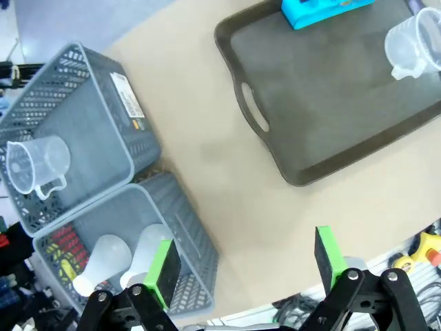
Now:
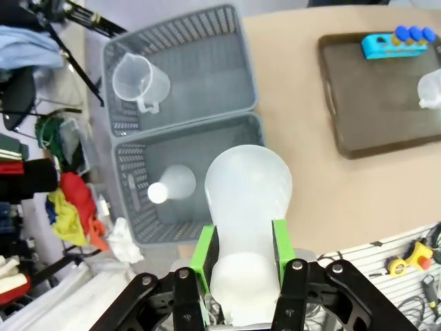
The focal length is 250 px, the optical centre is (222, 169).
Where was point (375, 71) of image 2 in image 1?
[315, 44]
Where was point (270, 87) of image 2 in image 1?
[172, 118]
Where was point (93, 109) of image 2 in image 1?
hidden
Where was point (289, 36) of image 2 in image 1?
[179, 38]
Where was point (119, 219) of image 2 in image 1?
hidden
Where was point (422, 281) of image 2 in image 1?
[437, 267]
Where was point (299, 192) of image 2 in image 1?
[248, 237]
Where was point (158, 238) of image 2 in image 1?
hidden
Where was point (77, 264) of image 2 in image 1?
hidden
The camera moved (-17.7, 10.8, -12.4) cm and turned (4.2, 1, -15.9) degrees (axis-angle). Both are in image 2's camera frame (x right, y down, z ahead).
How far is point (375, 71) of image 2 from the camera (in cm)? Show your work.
In image 1: (315, 44)
Lens distortion: too large to triangulate
Depth: about 48.3 cm
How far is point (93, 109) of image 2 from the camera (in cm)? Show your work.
In image 1: hidden, so can't triangulate
Depth: about 158.6 cm
